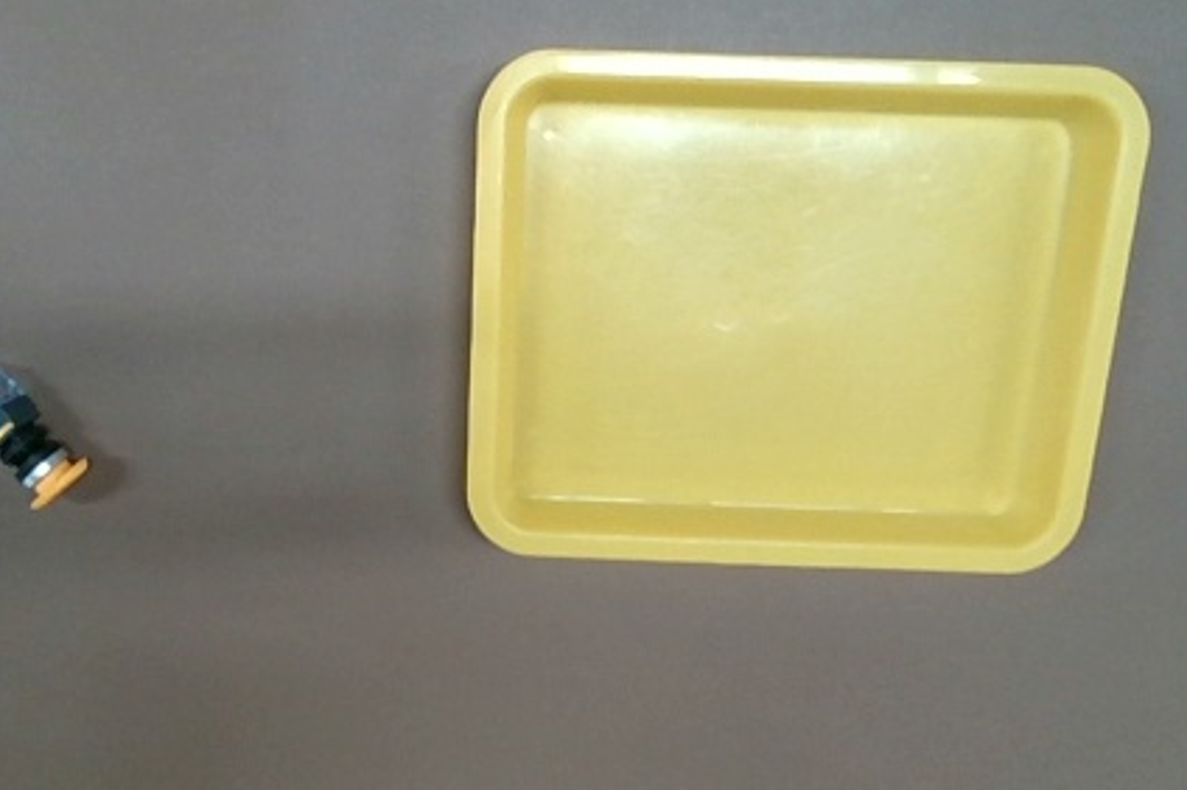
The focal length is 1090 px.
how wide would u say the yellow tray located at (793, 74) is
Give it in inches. Something like 13.3 in.
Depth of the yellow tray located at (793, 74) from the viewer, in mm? The yellow tray located at (793, 74) sits about 535 mm away.
